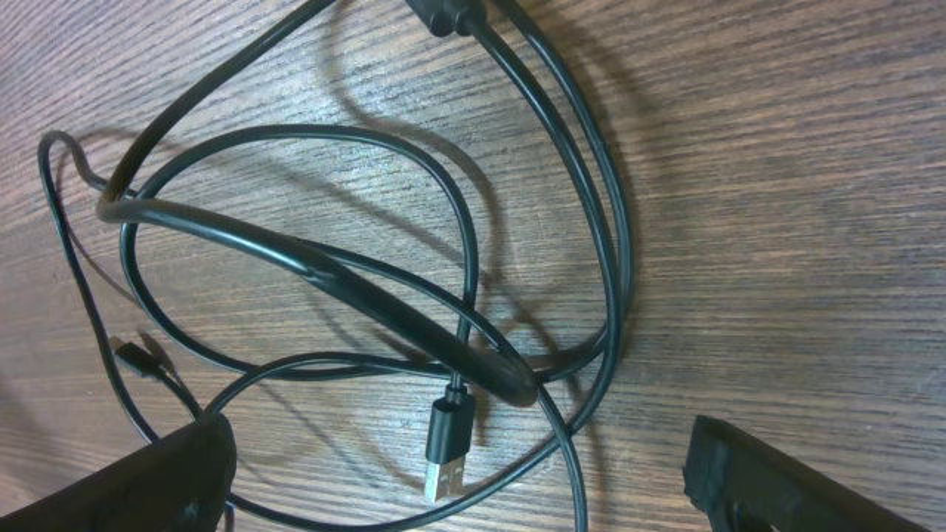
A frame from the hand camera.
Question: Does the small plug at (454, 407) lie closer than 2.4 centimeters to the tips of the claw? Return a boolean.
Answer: false

